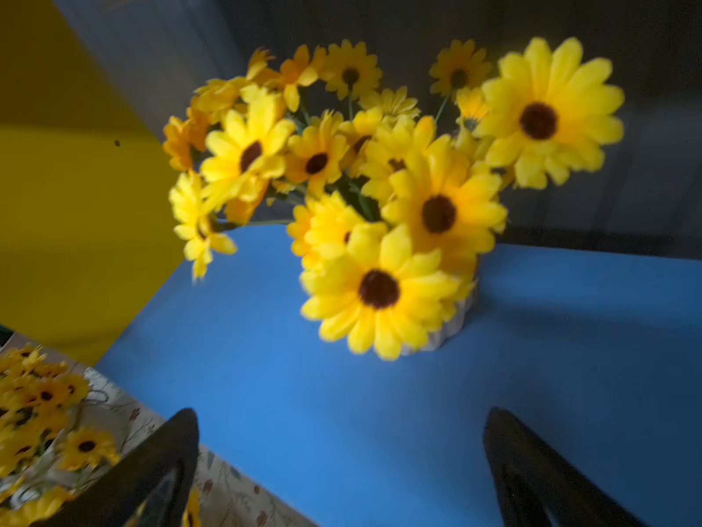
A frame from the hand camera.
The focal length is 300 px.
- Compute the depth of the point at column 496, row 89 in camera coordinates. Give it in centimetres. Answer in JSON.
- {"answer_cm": 8.9}
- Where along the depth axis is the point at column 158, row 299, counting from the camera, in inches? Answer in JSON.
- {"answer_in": 12.6}
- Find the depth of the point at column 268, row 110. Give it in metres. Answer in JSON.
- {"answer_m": 0.092}
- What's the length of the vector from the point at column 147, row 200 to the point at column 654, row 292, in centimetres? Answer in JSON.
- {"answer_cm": 42.7}
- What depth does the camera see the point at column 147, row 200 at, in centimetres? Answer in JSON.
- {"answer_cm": 31.1}
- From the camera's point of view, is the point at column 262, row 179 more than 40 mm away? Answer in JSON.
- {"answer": true}
